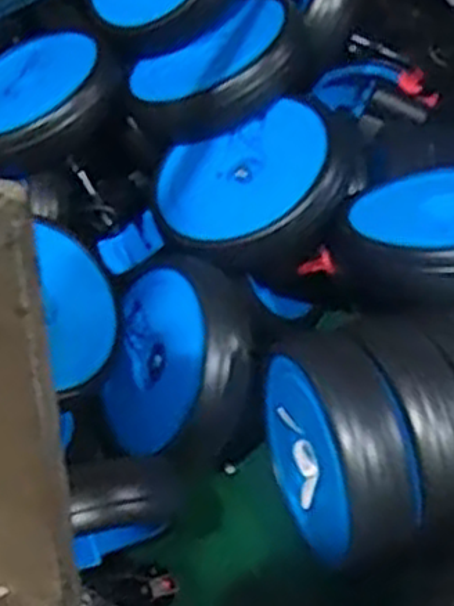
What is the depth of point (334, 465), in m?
0.49
